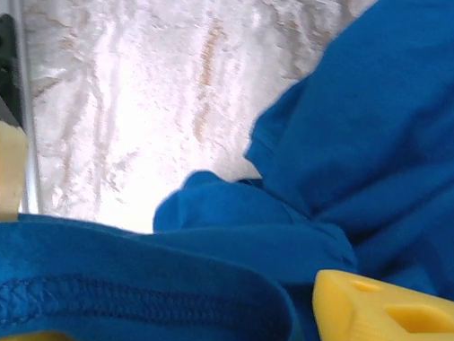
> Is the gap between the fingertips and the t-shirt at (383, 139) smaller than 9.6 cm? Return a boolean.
False
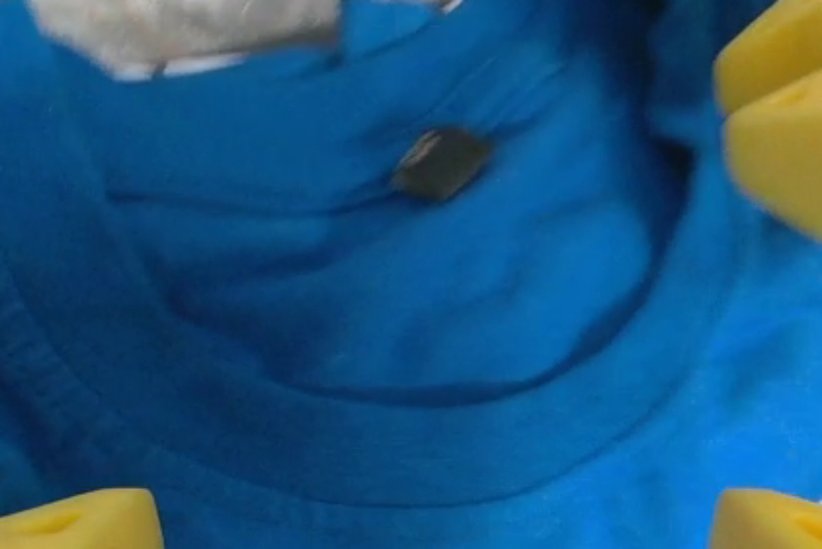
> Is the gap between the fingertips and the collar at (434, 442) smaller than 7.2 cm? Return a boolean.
True
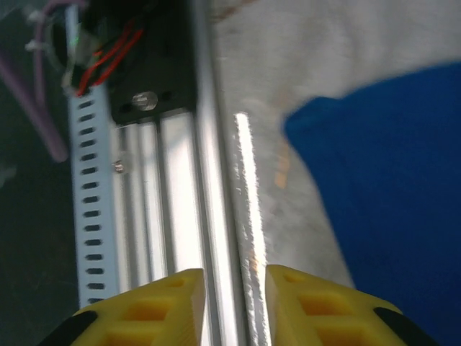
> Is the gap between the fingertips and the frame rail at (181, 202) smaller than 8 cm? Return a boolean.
False
